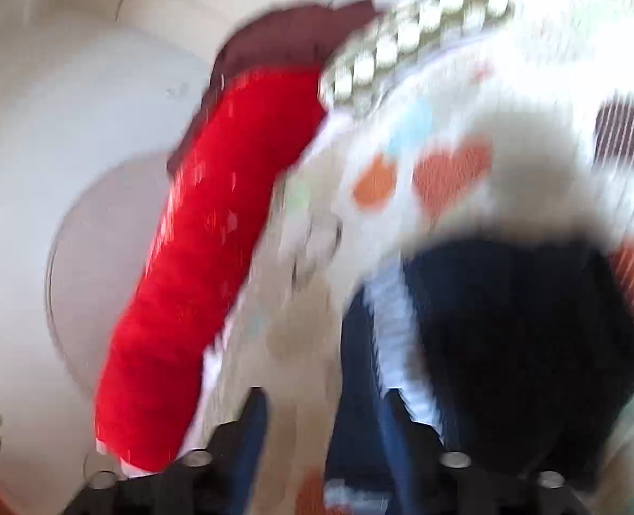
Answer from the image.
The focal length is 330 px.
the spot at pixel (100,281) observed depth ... 127cm
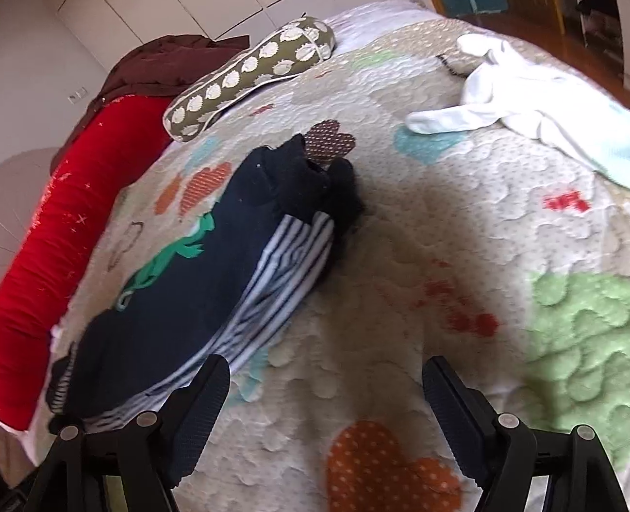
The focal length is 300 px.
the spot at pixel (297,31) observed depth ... 42cm
